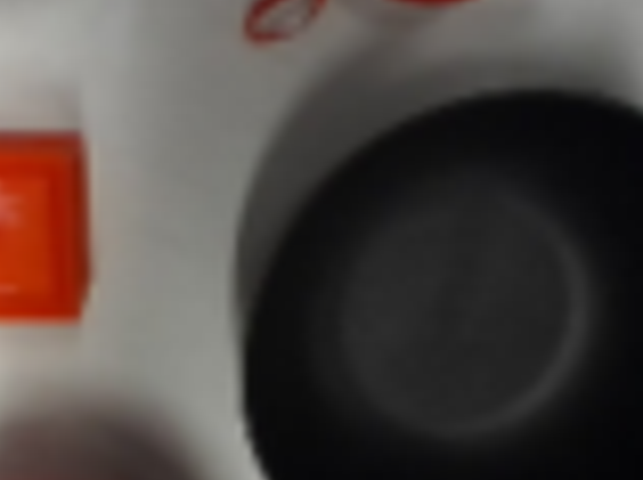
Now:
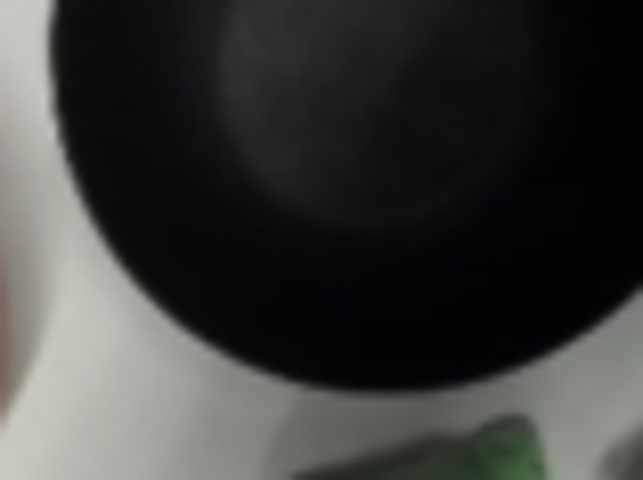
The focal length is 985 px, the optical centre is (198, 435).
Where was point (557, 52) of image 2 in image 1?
[597, 261]
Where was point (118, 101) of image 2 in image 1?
[295, 433]
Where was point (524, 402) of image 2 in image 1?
out of view
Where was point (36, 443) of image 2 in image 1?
out of view
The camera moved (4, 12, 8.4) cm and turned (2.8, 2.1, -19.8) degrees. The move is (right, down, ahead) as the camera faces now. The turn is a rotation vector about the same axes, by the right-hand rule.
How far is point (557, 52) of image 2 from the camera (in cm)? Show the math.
Same point in image 1: (597, 261)
Lens distortion: small
With the camera's turn undone = (597, 261) rotated by (-2.8, -2.1, 19.8) degrees = (581, 448)
Parallax in y = 448 - 52 = 396 px
Pixels from centre = 448 - 435 = 13 px
Depth = (focal length × move down - pixels from centre × move ahead) / parallax = (985 × 12 - 13 × 8.4) / 396 = (11820 - 109.2) / 396 = 11710.8 / 396 = 29.6 cm
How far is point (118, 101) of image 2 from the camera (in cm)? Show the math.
Same point in image 1: (295, 433)
Lens distortion: small
With the camera's turn undone = (295, 433) rotated by (-2.8, -2.1, 19.8) degrees = (246, 507)
Parallax in y = 507 - 101 = 406 px
Pixels from centre = 507 - 435 = 72 px
Depth = (focal length × move down - pixels from centre × move ahead) / parallax = (985 × 12 - 72 × 8.4) / 406 = (11820 - 604.8) / 406 = 11215.2 / 406 = 27.6 cm
